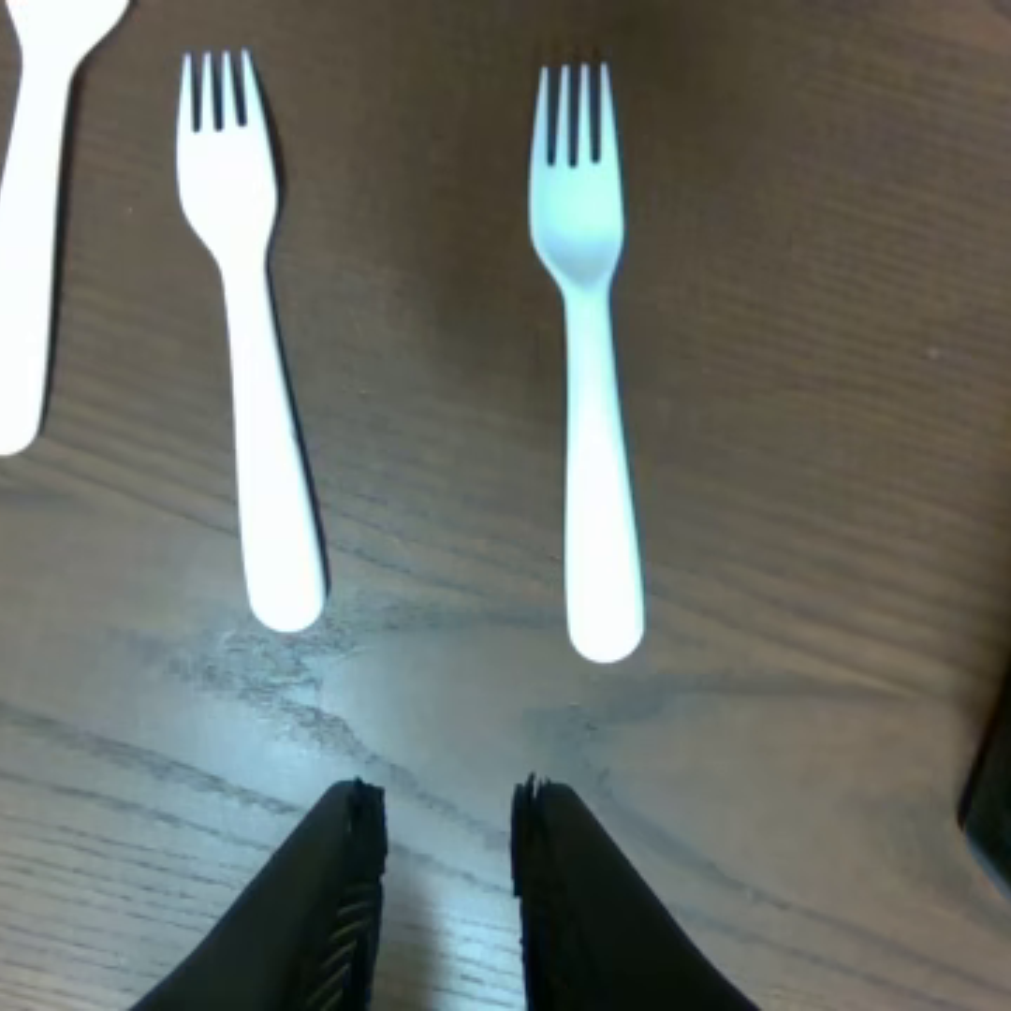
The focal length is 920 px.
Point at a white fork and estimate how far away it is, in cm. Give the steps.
Position in the image: (593, 366)
Edges: (568, 66), (600, 660)
Size in the image = √((600 - 568)² + (660 - 66)²) = 595 px
Actual size ≈ 16.6 cm
Distance from the camera = focal length × actual size / size in the image = 920 × 16.6 / 595 = 25.7 cm
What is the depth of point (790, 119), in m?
0.248
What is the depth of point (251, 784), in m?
0.271
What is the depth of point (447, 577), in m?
0.264
